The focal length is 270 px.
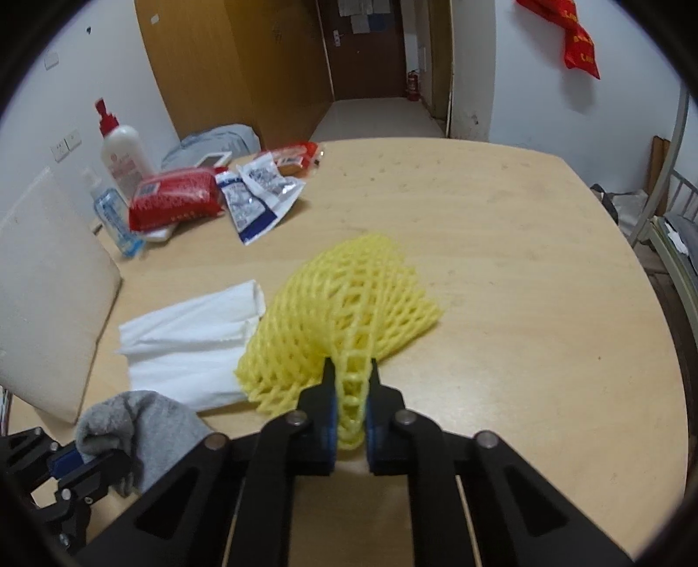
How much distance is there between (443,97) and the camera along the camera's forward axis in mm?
1958

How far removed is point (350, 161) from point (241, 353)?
0.234 m

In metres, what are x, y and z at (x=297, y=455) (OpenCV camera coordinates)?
(-0.015, 0.044, 0.065)

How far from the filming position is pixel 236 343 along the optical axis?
5.84 inches

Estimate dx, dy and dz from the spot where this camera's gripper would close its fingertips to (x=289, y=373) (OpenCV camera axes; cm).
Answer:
(-2.8, -0.3, -1.6)

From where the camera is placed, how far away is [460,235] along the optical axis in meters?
0.188

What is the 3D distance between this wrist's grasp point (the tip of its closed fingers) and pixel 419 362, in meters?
0.037

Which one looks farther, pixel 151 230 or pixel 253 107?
pixel 253 107

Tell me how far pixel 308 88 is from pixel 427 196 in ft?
8.641

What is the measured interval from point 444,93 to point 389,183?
2657 mm

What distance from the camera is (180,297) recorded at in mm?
189

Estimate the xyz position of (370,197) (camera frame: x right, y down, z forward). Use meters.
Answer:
(0.019, -0.089, 0.227)

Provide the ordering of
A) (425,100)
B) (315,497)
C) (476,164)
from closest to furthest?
(315,497)
(476,164)
(425,100)

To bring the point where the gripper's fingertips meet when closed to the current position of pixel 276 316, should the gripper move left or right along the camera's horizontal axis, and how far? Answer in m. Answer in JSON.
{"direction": "left", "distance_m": 0.035}

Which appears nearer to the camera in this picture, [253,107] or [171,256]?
[171,256]

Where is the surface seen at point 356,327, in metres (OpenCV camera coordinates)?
(0.002, 0.011, 0.098)

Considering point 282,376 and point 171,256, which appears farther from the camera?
point 171,256

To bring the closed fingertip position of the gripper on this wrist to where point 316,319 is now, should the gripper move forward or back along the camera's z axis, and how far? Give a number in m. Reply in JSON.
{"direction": "back", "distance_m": 0.021}

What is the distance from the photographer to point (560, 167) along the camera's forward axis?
0.247m

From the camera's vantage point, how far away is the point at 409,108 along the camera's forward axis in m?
2.509

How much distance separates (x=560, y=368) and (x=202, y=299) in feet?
0.748

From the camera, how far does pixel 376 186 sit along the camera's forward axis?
0.237 metres

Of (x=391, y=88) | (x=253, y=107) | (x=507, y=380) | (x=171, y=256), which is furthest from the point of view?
(x=391, y=88)

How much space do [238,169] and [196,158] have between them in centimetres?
117.9

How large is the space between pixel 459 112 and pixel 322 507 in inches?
82.74

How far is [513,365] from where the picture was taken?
0.127 metres

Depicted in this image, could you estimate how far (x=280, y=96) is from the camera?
56.72 inches
